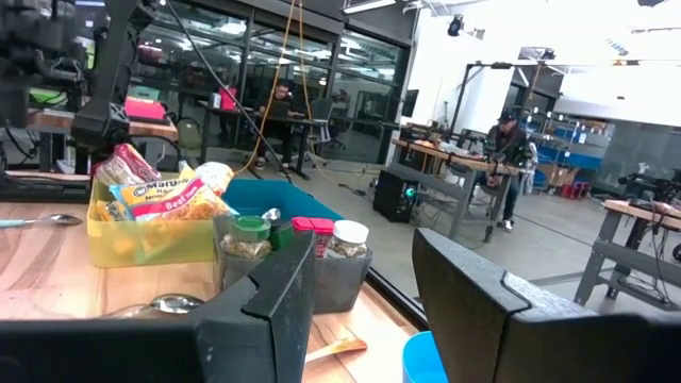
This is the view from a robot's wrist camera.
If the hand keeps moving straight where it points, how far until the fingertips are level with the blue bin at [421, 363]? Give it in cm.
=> 16.5 cm
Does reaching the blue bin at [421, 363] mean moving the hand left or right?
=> right
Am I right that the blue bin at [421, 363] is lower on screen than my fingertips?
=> yes
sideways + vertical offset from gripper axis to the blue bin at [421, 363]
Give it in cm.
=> right: 7.2 cm, then down: 23.0 cm
